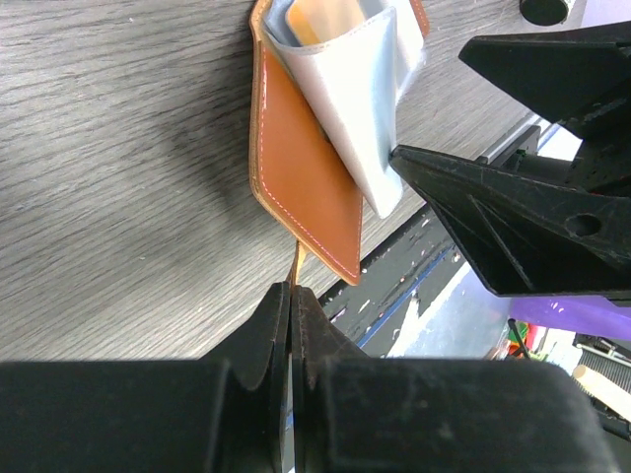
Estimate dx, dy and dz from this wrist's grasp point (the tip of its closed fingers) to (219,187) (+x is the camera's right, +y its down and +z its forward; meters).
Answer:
(-0.027, -0.038, 0.015)

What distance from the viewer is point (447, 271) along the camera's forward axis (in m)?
0.416

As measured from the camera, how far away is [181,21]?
5.19 inches

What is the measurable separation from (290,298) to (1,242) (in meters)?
0.080

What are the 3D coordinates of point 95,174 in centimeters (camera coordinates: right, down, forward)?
(-6.6, -1.8, 12.4)

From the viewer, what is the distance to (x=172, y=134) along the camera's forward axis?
14.1cm

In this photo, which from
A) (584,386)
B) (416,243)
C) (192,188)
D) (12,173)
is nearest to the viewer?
(12,173)

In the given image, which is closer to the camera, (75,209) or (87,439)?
(87,439)

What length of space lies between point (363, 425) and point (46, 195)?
0.118 meters

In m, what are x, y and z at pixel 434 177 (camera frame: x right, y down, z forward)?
(0.048, -0.024, 0.176)

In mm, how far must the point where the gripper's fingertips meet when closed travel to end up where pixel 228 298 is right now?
48

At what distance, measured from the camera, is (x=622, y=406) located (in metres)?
0.659

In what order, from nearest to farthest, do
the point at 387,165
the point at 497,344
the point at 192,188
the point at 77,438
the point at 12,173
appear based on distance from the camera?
1. the point at 77,438
2. the point at 12,173
3. the point at 192,188
4. the point at 387,165
5. the point at 497,344

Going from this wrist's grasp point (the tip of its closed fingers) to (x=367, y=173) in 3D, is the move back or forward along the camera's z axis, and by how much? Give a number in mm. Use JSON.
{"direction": "forward", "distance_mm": 33}

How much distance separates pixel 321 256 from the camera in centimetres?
16.6

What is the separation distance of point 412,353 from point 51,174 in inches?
14.24

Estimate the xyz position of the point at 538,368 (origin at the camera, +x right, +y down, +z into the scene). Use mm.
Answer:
(18, 10, 34)

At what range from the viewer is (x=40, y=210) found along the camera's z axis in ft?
0.376

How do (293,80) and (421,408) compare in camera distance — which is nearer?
(421,408)

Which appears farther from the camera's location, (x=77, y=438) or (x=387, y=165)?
(x=387, y=165)

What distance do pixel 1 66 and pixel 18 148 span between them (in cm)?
2.0

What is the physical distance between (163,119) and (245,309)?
0.097 m

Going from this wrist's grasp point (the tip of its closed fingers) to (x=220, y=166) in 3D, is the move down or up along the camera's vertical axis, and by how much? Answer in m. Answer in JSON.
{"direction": "up", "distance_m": 0.046}

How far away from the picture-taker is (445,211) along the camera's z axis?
0.191 metres

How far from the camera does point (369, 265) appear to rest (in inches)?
11.37

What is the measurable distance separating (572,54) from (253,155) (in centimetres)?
15.2

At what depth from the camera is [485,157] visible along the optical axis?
0.419m
